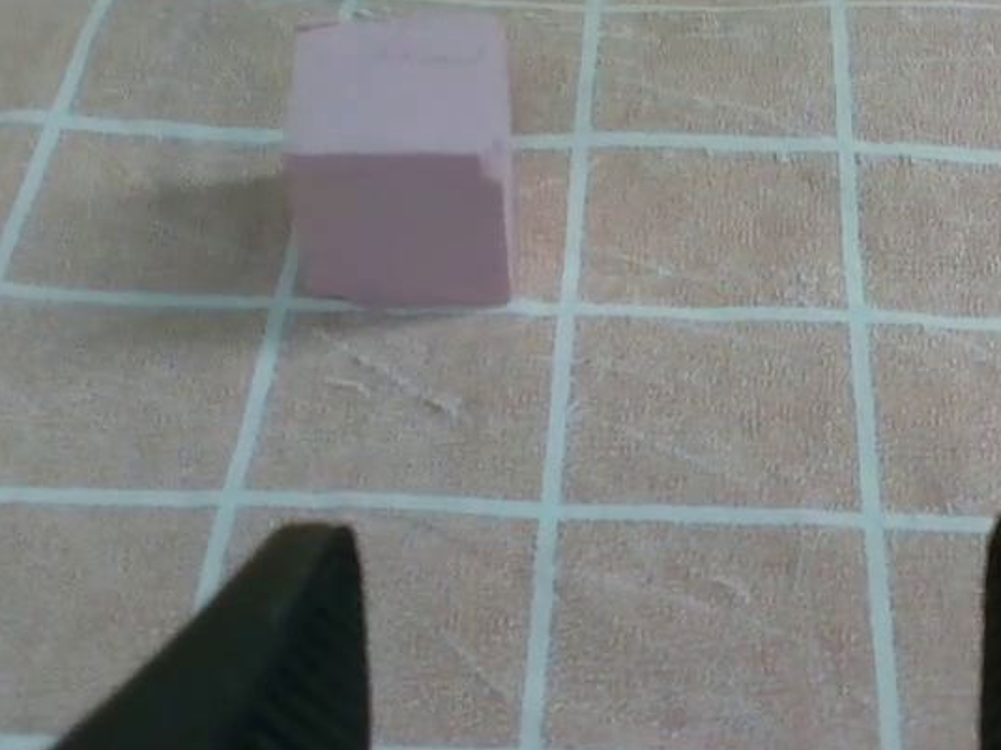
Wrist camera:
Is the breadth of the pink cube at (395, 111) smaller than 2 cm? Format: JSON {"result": false}
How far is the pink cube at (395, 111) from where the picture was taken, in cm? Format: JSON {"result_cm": 27}
